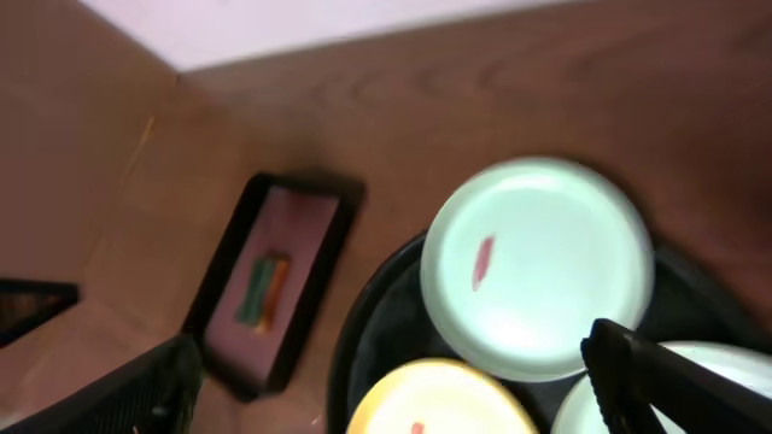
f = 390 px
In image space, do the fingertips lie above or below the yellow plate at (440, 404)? above
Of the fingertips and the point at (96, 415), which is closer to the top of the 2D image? the fingertips
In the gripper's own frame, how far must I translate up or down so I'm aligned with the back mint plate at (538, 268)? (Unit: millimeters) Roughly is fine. 112 mm down
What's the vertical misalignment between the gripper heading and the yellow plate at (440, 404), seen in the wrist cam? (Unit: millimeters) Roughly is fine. 231 mm down
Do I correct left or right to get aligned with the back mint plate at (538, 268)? right
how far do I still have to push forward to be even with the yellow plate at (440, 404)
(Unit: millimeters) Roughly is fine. 179 mm
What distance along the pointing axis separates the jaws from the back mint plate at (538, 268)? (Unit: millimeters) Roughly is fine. 220 mm
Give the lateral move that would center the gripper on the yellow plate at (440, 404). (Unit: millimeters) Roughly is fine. 52 mm to the right
